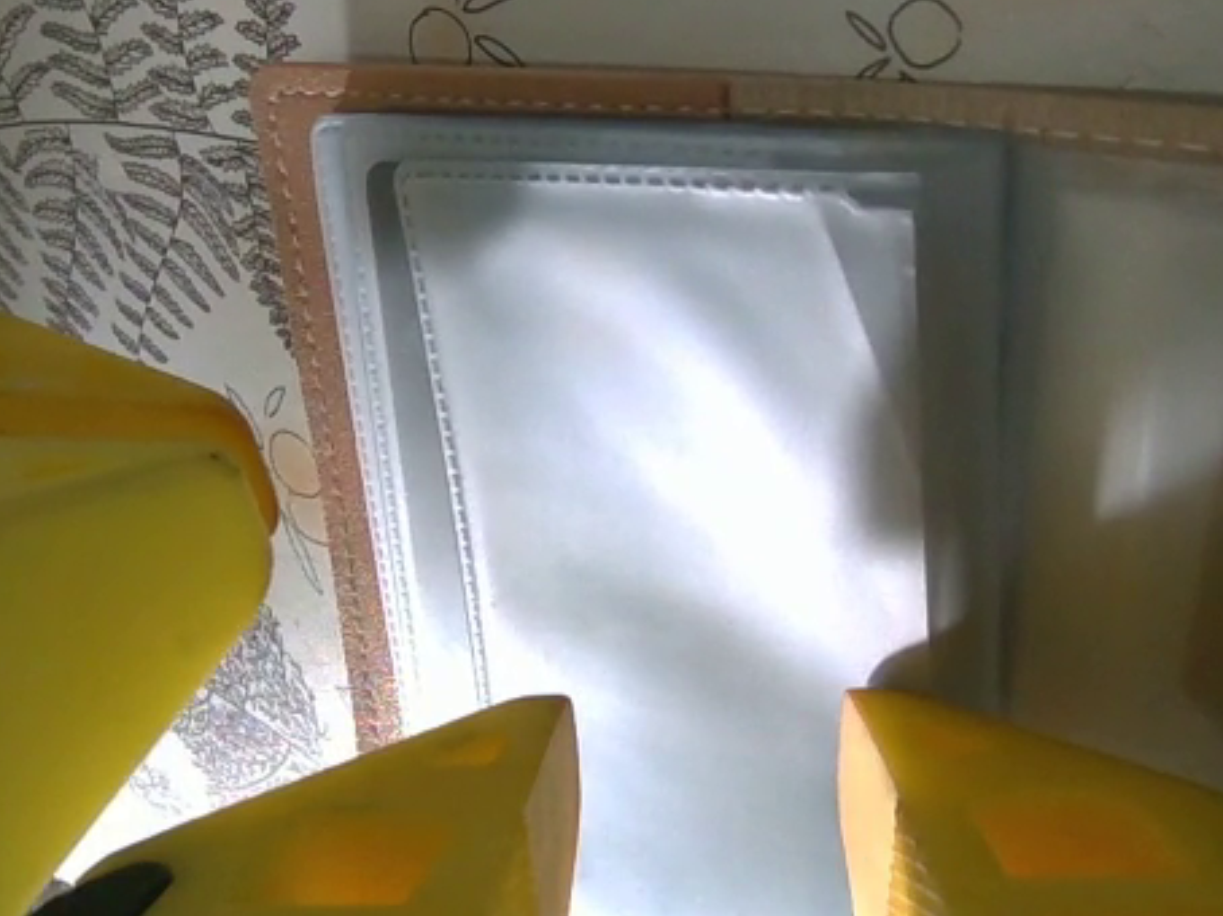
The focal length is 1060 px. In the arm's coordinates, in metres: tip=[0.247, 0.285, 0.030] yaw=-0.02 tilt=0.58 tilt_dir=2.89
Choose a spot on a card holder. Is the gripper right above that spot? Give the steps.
Card holder: at (634, 507)
Where the gripper would land: (774, 676)
Error right in the image: about -0.014 m
Error up in the image: about 0.016 m
Image right, in the arm's axes = (cos(yaw), sin(yaw)) = (cos(-0.02), sin(-0.02)) = (1.000, -0.020)
Image up, in the arm's axes = (-sin(yaw), cos(yaw)) = (0.020, 1.000)
Move = error right * image right + error up * image up = -0.014 * (1.000, -0.020) + 0.016 * (0.020, 1.000) = (-0.014, 0.016) m
New position = tip + move = (0.247, 0.285) + (-0.014, 0.016) = (0.233, 0.301) m
Distance to move = sqrt((-0.014)^2 + 0.016^2) = 0.021 m
Lined up (within 0.02 m)? 0.021 >= 0.02, so no
